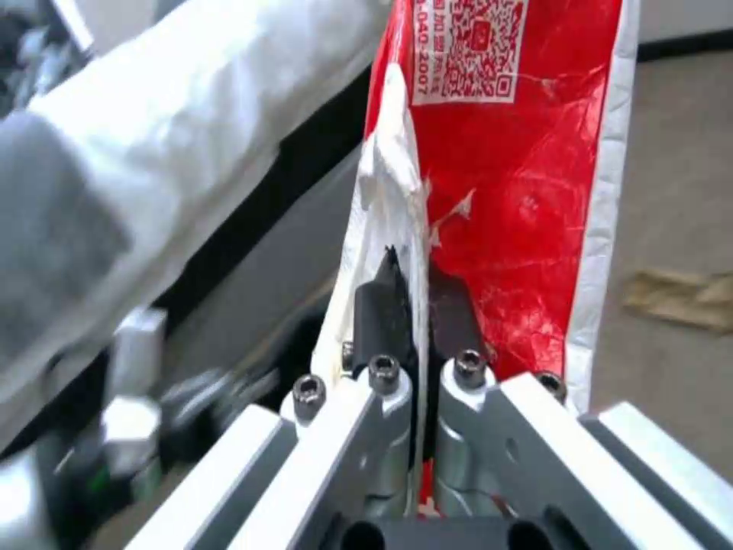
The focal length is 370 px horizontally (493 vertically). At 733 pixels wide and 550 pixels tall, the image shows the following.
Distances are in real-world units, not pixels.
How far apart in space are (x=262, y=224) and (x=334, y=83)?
0.344m

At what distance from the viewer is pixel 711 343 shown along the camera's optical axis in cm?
59.0

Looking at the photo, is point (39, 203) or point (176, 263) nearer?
point (39, 203)

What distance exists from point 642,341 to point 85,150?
0.954m

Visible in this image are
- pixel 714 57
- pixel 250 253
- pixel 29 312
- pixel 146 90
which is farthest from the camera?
pixel 714 57

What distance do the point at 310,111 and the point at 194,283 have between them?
427 mm

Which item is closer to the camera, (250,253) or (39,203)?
(39,203)

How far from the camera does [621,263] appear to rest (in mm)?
743

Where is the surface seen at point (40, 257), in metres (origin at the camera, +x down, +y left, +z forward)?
(-0.022, 0.487, 0.550)

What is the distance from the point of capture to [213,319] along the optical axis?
884mm

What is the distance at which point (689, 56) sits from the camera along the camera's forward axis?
1141 mm

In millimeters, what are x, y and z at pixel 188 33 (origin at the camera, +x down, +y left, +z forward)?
(-359, 353, 728)

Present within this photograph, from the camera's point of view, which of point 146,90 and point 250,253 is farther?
point 250,253

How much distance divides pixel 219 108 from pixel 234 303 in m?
0.350

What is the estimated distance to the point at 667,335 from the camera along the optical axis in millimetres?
621

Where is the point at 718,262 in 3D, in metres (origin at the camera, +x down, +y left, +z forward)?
(-0.019, -0.642, 0.675)

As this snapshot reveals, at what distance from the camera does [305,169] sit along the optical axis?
99.2 centimetres

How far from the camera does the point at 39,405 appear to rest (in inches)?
23.74

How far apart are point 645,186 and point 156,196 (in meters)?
1.049

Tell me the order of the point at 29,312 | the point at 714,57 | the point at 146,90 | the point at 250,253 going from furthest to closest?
the point at 714,57
the point at 250,253
the point at 146,90
the point at 29,312

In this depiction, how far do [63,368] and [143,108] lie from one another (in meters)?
0.355

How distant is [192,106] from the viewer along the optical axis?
698mm

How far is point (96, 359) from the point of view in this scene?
66.6cm
